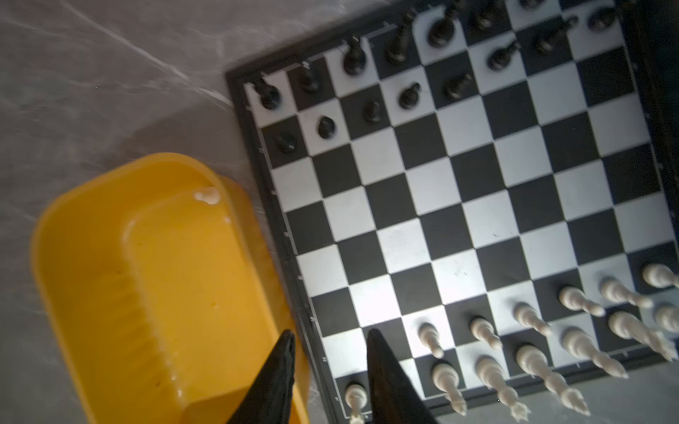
Estimate the straight-line distance from the gripper tips to the checkered board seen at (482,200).
(a) 16.4 cm
(b) 23.0 cm
a

tcp to the white pawn seen at (571,296) along the approach axis, how far
(a) 3.7 cm
(b) 1.9 cm
(c) 7.1 cm
(d) 13.6 cm
c

Give the sideways, vertical and forward/back distances from the fingertips to the small white chessman seen at (531,359).
(a) right 15.7 cm, down 9.3 cm and forward 5.2 cm
(b) left 15.7 cm, up 9.3 cm and forward 5.2 cm
(c) left 15.7 cm, down 9.3 cm and forward 5.2 cm
(d) right 15.7 cm, up 9.3 cm and forward 5.2 cm
a

what's the side-to-side gap from the fingers to the white pawn seen at (571,296)
(a) left 18.6 cm
(b) right 18.6 cm
b

Where does the yellow tray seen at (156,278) sit, left or right, with respect to the gripper?
(a) right
(b) left
b

